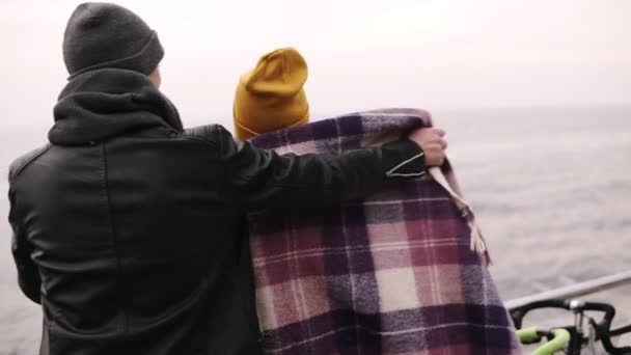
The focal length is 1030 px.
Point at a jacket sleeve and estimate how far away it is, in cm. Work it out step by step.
Position in the image: (312, 172)
Endpoints: (225, 176), (424, 168)
Apparent size = sqrt((424 - 225)^2 + (176 - 168)^2) = 199 px
Actual size: about 43.6 cm
Distance = focal length * actual size / apparent size = 1030 * 43.6 / 199 = 225.7 cm
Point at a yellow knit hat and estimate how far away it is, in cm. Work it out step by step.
Position in the image: (272, 94)
Endpoints: (242, 138), (299, 53)
Apparent size = sqrt((299 - 242)^2 + (138 - 53)^2) = 102 px
Actual size: about 24.2 cm
Distance = focal length * actual size / apparent size = 1030 * 24.2 / 102 = 244.4 cm
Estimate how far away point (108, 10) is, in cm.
221.6
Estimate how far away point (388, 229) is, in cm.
242.6
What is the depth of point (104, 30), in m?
2.210
